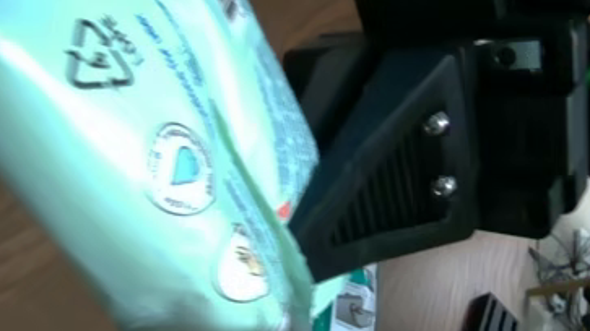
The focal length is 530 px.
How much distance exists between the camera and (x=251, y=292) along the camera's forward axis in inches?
3.39

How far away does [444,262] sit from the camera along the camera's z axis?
0.691 metres

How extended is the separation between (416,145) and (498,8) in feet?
0.180

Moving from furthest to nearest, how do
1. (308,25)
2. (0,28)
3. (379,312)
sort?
1. (308,25)
2. (379,312)
3. (0,28)

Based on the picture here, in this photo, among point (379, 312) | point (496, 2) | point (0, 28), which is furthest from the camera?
point (379, 312)

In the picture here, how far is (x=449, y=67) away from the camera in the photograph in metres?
0.151

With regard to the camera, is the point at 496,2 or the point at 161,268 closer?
the point at 161,268

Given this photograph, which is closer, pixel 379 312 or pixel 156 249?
pixel 156 249

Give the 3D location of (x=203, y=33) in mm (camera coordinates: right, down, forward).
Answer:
(-15, -22, 89)

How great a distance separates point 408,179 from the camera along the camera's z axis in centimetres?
15.8

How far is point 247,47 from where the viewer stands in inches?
4.10

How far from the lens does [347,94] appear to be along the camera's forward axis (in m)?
0.165

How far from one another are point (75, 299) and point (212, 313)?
37.3 centimetres

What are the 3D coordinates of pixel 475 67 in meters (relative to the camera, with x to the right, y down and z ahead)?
(0.056, -0.030, 0.165)

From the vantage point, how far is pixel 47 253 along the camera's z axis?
413 mm

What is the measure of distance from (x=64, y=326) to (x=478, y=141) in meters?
0.348

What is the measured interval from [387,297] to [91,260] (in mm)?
563

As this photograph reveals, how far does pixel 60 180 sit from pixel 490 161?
141 mm

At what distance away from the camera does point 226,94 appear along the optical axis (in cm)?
9.7

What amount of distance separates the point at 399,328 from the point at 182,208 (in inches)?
21.89

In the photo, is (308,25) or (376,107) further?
(308,25)

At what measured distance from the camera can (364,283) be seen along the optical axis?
57.2 cm

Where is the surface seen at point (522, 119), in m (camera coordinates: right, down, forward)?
(0.070, -0.014, 0.163)
